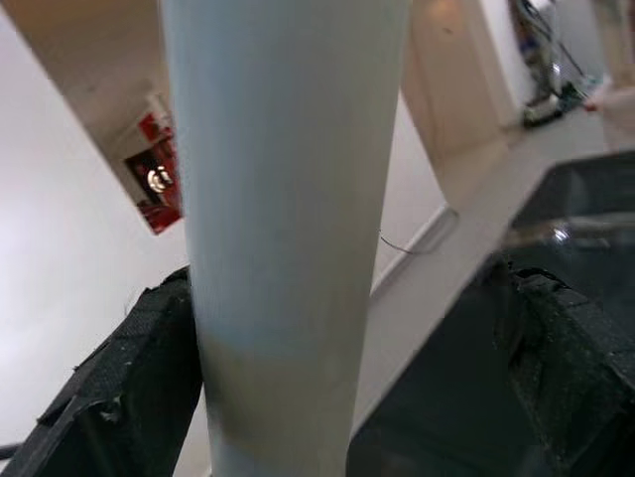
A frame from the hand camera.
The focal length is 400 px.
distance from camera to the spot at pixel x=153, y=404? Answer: 6.8 centimetres
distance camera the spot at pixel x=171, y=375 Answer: 7.3 centimetres
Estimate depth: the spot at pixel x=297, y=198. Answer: 6.1 centimetres
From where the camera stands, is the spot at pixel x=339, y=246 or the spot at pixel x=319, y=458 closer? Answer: the spot at pixel x=339, y=246
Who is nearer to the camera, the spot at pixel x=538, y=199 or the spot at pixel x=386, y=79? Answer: the spot at pixel x=386, y=79
